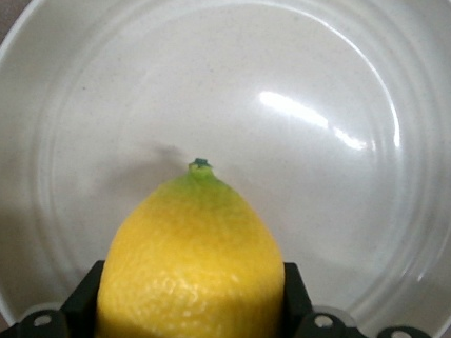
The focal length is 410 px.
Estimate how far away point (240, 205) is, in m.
0.134
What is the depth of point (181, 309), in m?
0.108
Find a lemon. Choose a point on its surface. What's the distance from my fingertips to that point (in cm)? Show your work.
Where the fingertips would meet: pixel (195, 292), depth ≈ 16.4 cm
Lemon: pixel (191, 289), depth ≈ 10.9 cm
Forward = object depth - fingertip depth = 10.9 - 16.4 = -5.5 cm
Right of the fingertips ≈ 0.2 cm
Down from the fingertips ≈ -2.2 cm
Total distance = √(forward² + right² + down²) = √((-5.5)² + 0.2² + (-2.2)²) = 5.9 cm
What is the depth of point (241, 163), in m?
0.161
